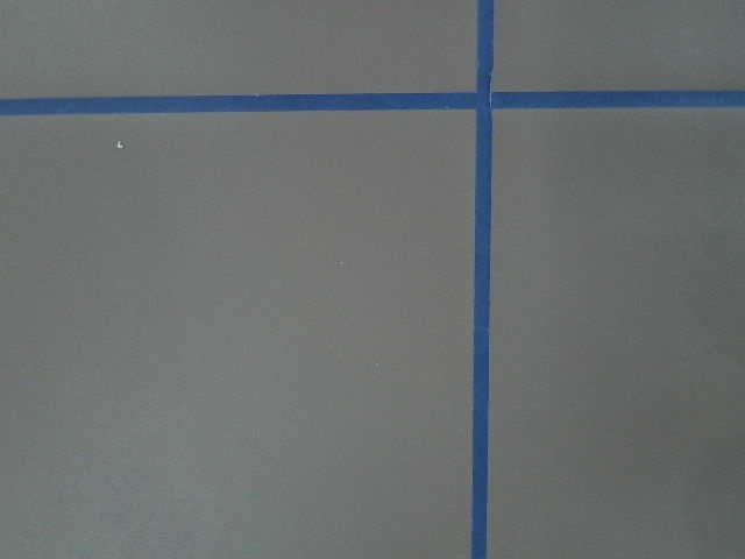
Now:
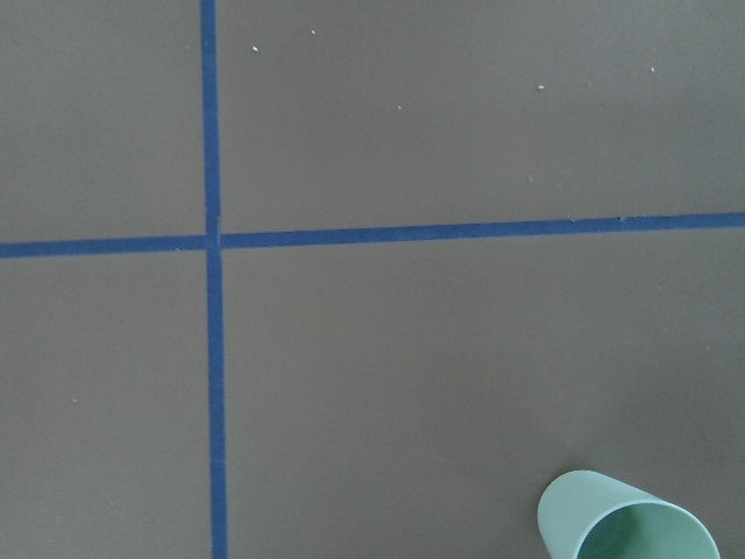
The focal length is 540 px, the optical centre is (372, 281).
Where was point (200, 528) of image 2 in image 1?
[451, 393]
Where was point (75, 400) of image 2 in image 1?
[330, 262]
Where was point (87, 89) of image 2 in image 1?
out of view
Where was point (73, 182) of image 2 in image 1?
[332, 31]
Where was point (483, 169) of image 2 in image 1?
out of view
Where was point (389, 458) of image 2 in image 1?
[645, 336]
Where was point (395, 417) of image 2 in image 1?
[655, 295]
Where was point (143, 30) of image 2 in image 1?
out of view
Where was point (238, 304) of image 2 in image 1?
[500, 170]
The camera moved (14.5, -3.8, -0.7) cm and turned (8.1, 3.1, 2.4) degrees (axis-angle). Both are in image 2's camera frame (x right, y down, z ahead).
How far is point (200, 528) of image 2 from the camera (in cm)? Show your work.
In image 1: (451, 393)
Lens distortion: small
Without the rotation = (451, 393) rotated by (-8.1, -3.1, -2.4) degrees = (430, 472)
Disparity in x = 430 − 200 = 230 px
Pixels from centre = 430 − 372 = 58 px
Depth = (focal length × move right − pixels from centre × move ahead) / disparity = (540 × 14.5 − 58 × (-0.7)) / 230 = (7830 − (-40.6)) / 230 = 7870.6 / 230 = 34.2 cm
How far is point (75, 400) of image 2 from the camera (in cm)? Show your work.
In image 1: (330, 262)
Lens distortion: small
Without the rotation = (330, 262) rotated by (-8.1, -3.1, -2.4) degrees = (301, 341)
Disparity in x = 301 − 75 = 226 px
Pixels from centre = 301 − 372 = -71 px
Depth = (focal length × move right − pixels from centre × move ahead) / disparity = (540 × 14.5 − (-71) × (-0.7)) / 226 = (7830 − 49.7) / 226 = 7780.3 / 226 = 34.4 cm
